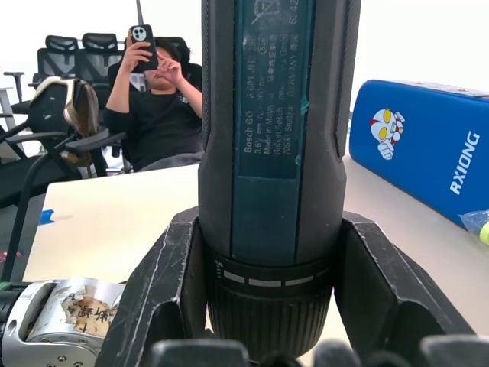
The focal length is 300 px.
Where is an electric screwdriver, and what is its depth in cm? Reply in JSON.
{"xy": [279, 57], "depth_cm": 6.0}
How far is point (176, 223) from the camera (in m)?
0.076
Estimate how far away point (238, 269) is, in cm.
7.2
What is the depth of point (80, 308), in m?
0.184
